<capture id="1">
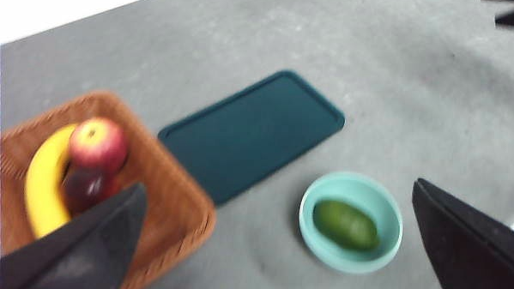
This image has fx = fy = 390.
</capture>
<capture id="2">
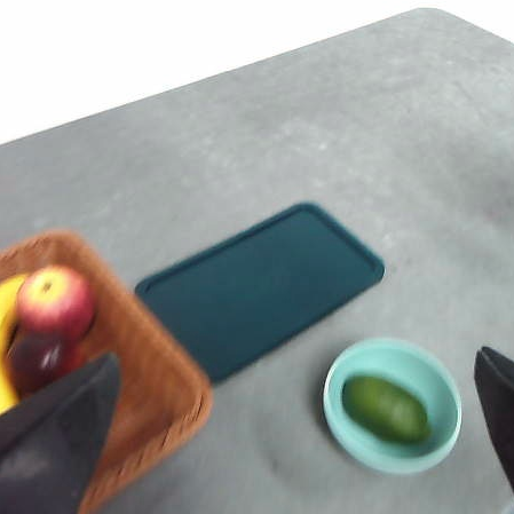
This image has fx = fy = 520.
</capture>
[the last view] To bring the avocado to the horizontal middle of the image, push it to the left.
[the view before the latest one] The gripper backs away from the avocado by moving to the left.
